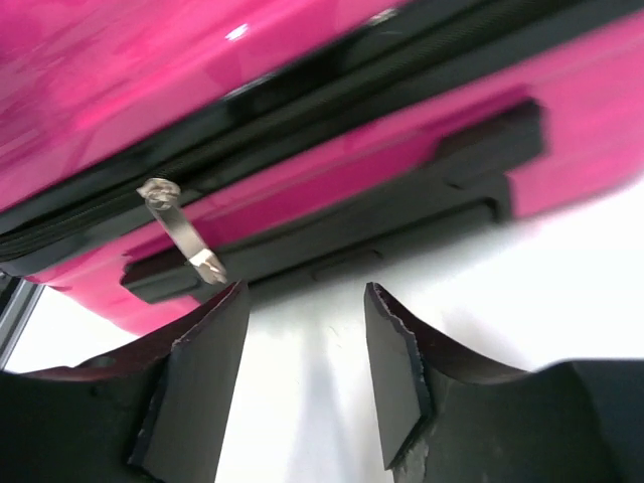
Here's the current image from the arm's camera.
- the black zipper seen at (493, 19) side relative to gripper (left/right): right
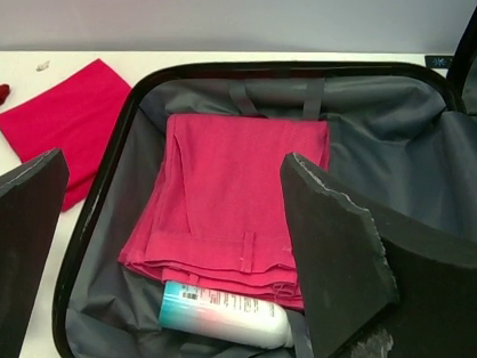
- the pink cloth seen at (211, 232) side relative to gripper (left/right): right
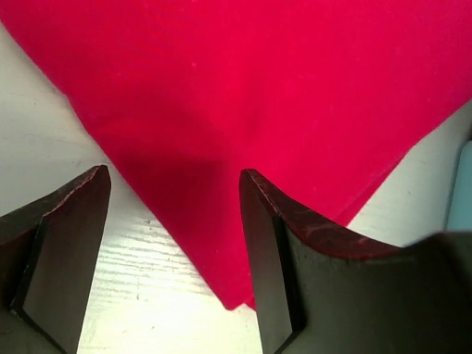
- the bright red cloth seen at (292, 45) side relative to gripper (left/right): right
